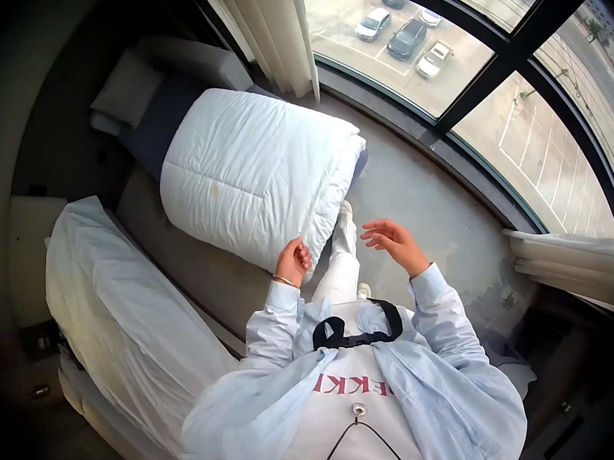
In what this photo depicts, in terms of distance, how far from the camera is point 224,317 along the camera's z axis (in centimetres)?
147.4

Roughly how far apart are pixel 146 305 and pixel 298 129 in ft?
3.784

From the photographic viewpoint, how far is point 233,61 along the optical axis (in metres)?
0.835

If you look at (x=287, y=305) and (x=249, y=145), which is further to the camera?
(x=249, y=145)

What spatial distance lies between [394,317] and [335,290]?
25.5cm

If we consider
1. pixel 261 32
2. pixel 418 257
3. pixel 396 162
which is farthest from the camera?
pixel 396 162

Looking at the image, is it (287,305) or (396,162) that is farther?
(396,162)

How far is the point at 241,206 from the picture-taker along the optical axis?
767mm

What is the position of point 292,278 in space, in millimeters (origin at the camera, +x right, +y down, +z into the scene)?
(-29, 98, 477)

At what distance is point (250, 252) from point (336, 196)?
0.352 metres

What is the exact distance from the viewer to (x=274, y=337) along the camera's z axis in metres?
0.417

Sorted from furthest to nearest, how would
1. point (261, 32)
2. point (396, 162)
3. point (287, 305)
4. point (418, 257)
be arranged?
1. point (396, 162)
2. point (261, 32)
3. point (287, 305)
4. point (418, 257)

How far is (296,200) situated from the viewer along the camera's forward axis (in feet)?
2.451

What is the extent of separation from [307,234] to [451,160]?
3.140ft

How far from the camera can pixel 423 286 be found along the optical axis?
377 mm

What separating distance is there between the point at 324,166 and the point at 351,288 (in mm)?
414

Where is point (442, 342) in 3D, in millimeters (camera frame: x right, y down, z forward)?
(242, 203, 342)

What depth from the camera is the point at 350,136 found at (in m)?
0.782

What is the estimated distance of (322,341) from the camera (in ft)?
1.533

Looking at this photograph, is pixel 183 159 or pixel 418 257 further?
pixel 183 159

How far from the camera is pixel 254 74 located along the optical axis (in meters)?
1.369

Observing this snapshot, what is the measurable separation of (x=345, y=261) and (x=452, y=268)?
80.7cm

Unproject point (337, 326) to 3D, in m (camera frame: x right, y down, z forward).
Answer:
(0.064, 0.205, 0.475)
